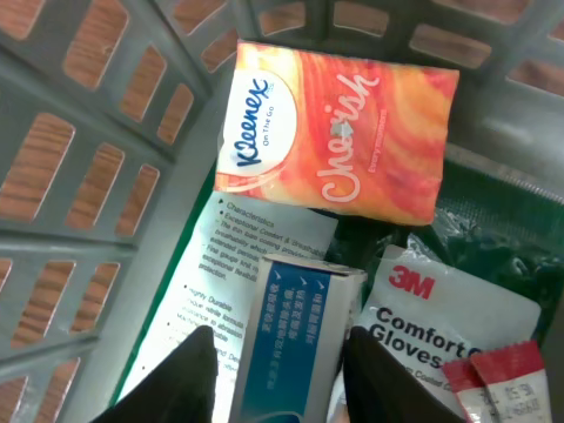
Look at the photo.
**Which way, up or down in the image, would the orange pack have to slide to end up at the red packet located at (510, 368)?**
Down.

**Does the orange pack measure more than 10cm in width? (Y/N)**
N.

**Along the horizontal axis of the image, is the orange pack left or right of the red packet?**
Left.

